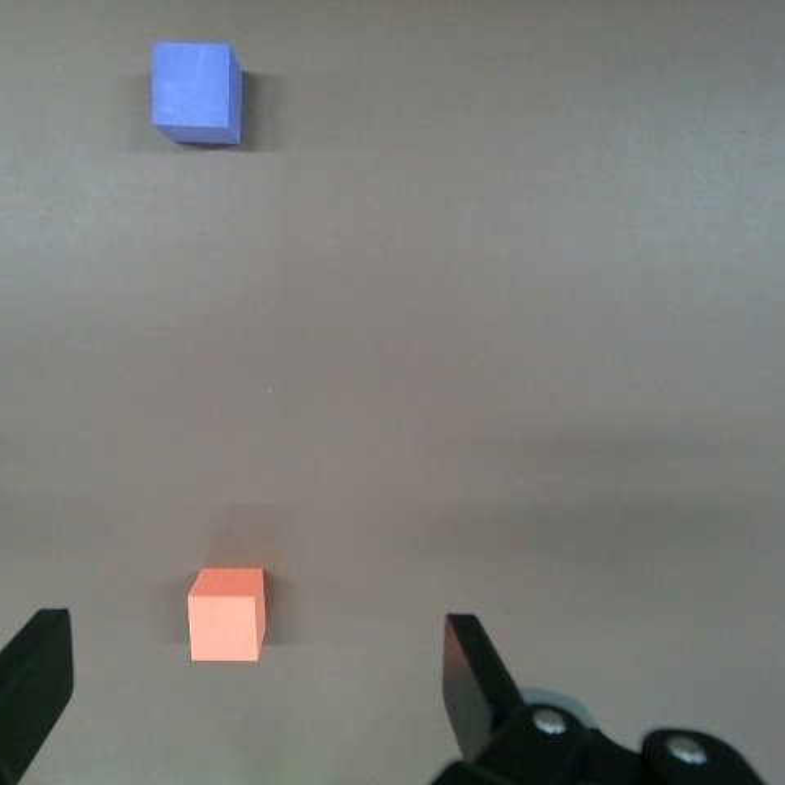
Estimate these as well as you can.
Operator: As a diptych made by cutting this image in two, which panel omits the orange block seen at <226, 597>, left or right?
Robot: right
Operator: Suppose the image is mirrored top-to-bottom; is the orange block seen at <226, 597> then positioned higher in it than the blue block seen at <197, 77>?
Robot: yes
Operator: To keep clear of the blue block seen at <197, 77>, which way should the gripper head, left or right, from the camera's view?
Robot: right
